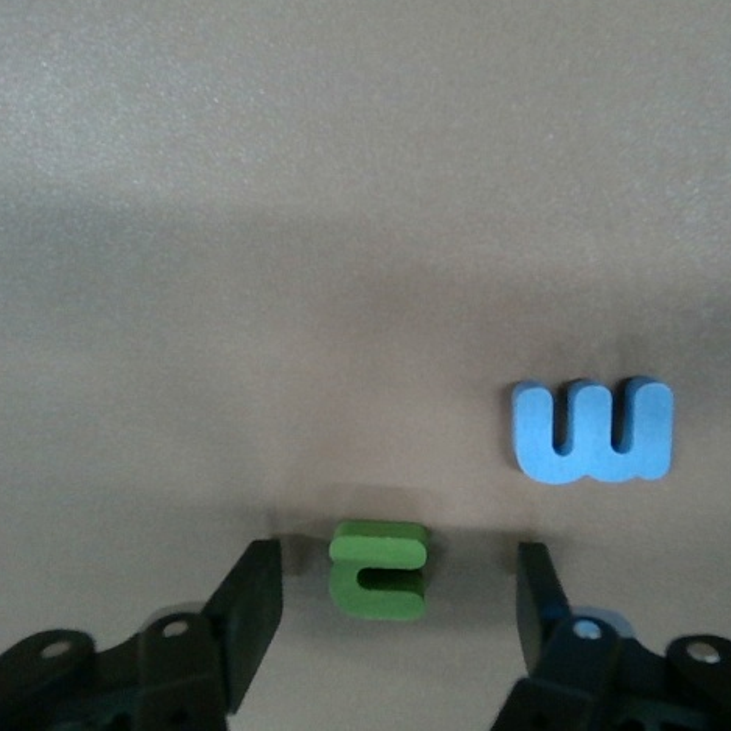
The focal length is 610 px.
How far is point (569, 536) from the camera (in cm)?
15.4
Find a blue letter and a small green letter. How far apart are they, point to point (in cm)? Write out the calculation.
Blue letter: pixel (593, 432), depth ≈ 14.0 cm
Small green letter: pixel (381, 571), depth ≈ 15.5 cm
Offset across the image ≈ 6.3 cm
Depth offset = 15.5 − 14.0 = 1.5 cm
Distance = √(offset across the image² + depth offset²) = √(6.3² + 1.5²) = 6.5 cm
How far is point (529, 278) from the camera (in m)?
0.139
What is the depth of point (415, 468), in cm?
15.0
